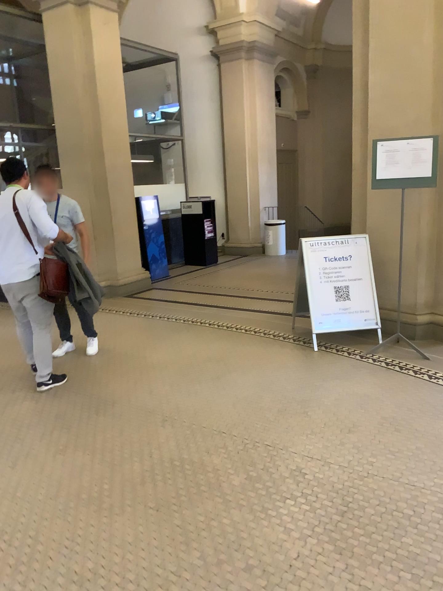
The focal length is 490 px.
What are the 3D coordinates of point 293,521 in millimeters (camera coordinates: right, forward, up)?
(324, 2256, -1046)

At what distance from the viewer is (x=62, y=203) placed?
12.9 ft

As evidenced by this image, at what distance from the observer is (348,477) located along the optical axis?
8.40ft

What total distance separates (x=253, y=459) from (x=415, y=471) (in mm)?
859

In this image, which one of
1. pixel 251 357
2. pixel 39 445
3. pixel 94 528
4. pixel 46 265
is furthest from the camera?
pixel 251 357

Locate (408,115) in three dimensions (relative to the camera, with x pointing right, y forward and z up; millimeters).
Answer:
(1634, 4320, 1566)

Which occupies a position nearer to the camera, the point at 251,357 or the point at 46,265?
the point at 46,265

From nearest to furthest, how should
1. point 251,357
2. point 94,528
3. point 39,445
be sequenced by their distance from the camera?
point 94,528
point 39,445
point 251,357

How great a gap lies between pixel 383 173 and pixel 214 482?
111 inches

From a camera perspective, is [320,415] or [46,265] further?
[46,265]

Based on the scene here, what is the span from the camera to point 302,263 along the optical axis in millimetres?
4820

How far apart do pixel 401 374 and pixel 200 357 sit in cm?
170

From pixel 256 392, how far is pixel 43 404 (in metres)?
1.59

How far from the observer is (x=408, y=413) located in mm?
3203

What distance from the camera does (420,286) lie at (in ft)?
14.5

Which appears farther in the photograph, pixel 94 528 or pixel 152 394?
pixel 152 394

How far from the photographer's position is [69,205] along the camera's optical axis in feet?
13.1

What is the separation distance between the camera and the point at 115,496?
2521mm

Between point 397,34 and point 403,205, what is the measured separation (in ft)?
4.78

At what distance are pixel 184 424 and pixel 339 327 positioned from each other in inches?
75.5

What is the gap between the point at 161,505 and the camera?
95.7 inches

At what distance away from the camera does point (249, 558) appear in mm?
2053

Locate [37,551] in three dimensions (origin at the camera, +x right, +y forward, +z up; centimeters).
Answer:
(-82, 216, -113)
